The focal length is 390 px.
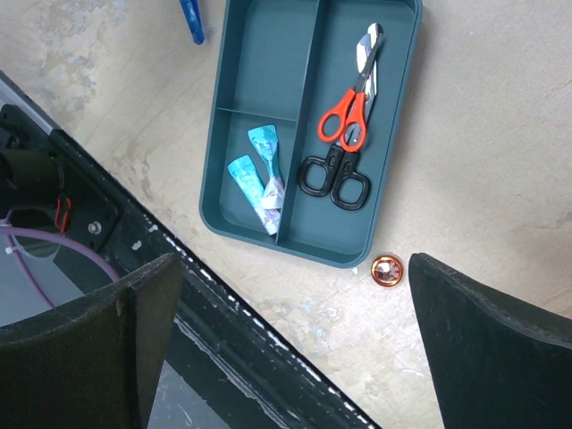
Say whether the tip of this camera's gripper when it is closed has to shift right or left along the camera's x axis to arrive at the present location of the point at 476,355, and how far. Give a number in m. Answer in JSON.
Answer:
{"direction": "right", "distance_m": 0.043}

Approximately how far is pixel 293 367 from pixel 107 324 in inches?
11.80

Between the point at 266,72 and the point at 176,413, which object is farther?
the point at 176,413

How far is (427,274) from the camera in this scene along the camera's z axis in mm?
127

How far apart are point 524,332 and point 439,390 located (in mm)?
55

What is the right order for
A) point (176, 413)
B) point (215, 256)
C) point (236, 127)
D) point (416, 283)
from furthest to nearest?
point (176, 413) > point (215, 256) > point (236, 127) > point (416, 283)

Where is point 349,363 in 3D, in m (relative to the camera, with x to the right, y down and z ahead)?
(0.058, 0.134, 0.346)

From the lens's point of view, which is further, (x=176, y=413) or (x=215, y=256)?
(x=176, y=413)

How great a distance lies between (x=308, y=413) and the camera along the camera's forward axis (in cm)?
36.2

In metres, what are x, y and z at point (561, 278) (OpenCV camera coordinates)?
(0.203, 0.047, 0.276)

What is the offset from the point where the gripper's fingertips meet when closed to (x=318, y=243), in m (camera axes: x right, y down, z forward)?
(0.026, 0.008, 0.193)

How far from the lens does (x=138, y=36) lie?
389 mm

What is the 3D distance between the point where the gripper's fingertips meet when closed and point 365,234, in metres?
0.187

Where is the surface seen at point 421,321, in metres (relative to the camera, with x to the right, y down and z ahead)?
(0.048, 0.038, 0.134)

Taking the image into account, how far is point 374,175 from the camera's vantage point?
1.041 ft

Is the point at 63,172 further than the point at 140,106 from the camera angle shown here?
Yes

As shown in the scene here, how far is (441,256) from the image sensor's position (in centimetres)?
30.6

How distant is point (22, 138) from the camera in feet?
1.484

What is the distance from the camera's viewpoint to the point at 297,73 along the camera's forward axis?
1.088ft

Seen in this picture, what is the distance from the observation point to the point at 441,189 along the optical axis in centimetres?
30.1

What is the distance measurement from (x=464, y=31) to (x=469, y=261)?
0.173 meters

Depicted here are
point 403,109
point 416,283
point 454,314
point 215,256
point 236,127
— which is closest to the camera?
point 454,314

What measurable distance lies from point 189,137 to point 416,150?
0.212m

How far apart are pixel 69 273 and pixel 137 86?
0.227m

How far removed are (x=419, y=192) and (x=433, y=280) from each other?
19.9 centimetres

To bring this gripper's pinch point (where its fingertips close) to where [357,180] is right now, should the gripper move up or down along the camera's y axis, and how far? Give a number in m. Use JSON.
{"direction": "up", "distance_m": 0.045}

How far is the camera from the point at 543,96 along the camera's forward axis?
0.880 ft
